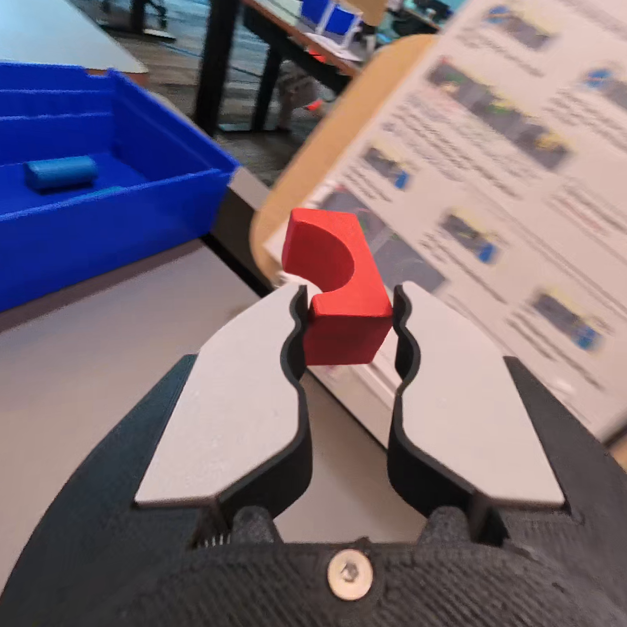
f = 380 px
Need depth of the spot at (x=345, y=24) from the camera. ~176.8 cm.
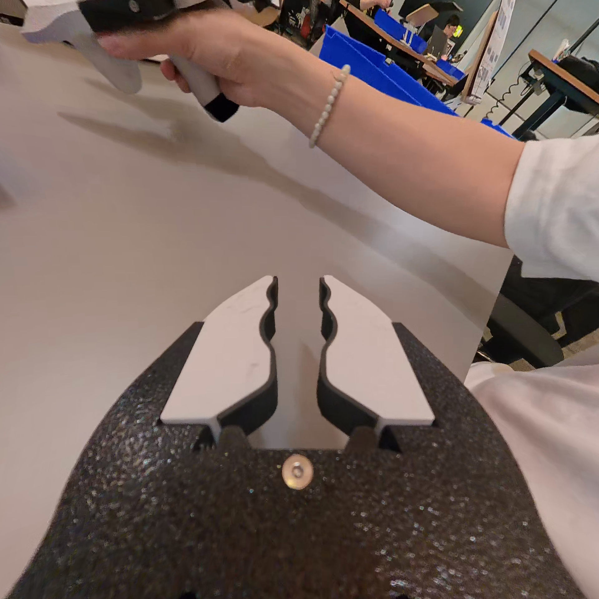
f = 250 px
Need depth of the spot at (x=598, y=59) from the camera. ~398.8 cm.
